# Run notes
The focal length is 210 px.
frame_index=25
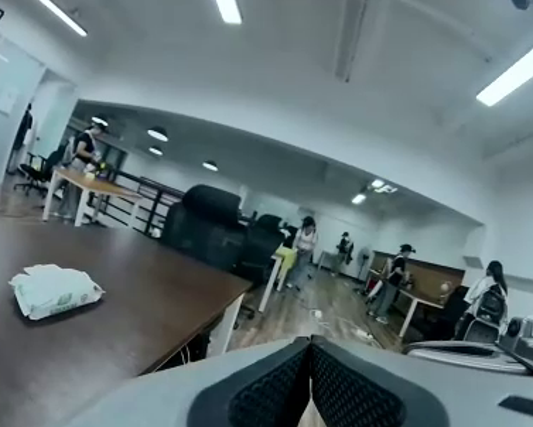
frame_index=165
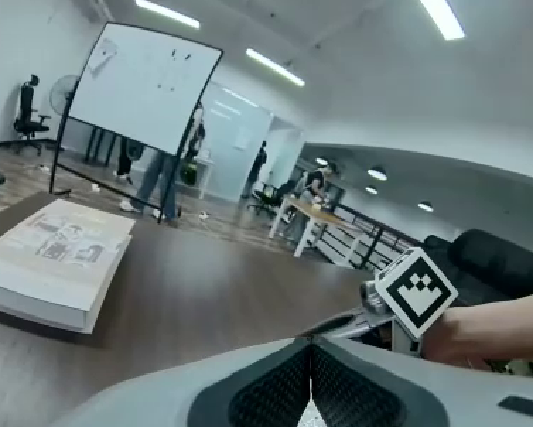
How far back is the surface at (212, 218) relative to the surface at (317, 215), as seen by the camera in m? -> 0.67
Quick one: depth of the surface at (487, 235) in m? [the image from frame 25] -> 2.14
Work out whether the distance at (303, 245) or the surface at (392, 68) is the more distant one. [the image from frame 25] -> distance at (303, 245)
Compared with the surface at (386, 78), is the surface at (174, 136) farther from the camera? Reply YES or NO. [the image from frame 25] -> YES
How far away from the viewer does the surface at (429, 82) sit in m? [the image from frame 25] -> 2.15
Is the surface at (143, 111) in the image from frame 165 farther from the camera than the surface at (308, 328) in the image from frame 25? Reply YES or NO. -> NO
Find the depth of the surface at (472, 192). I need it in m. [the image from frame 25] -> 2.36
